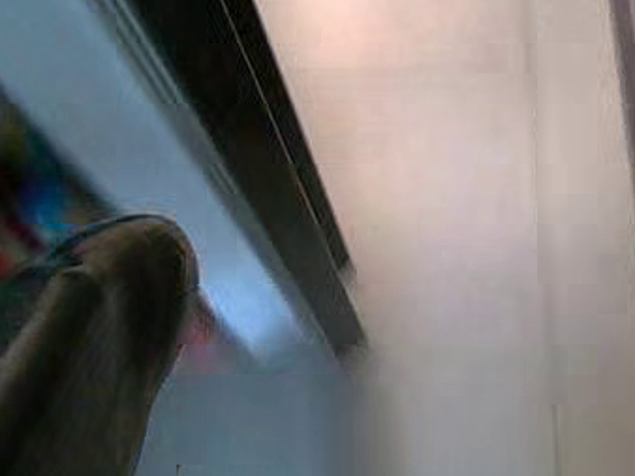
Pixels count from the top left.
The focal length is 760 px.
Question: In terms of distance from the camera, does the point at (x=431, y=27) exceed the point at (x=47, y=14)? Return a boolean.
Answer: True

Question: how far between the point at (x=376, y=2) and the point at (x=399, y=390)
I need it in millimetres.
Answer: 480 millimetres.

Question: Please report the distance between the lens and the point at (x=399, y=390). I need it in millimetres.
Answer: 787 millimetres.

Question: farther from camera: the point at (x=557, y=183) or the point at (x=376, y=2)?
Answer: The point at (x=376, y=2).

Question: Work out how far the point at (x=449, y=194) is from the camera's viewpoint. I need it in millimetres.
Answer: 844 millimetres.

